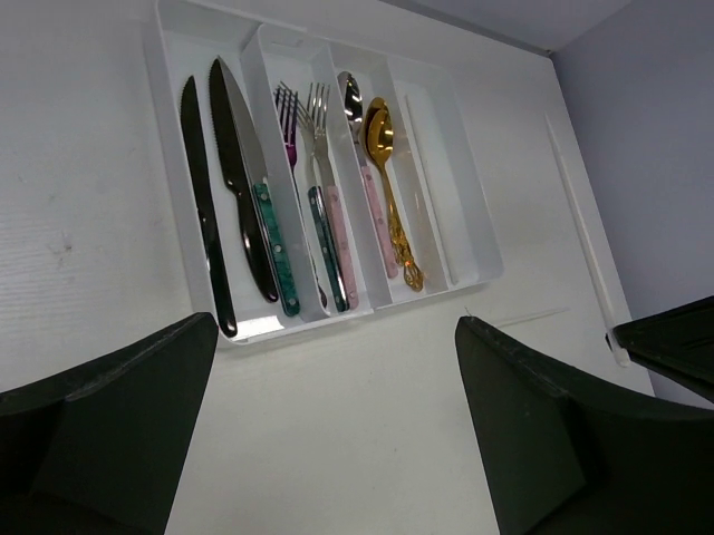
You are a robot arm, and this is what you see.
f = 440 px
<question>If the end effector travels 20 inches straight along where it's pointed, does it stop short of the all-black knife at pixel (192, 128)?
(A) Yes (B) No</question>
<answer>B</answer>
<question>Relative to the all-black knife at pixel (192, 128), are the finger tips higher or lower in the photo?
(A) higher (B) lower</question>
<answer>B</answer>
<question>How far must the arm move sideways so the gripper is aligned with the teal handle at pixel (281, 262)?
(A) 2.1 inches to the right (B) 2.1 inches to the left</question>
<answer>B</answer>
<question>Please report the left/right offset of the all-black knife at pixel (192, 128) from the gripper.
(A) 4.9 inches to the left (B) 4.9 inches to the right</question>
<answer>A</answer>
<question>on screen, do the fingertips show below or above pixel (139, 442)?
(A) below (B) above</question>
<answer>B</answer>
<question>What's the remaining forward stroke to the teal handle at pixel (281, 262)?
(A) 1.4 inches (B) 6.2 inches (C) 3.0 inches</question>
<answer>B</answer>
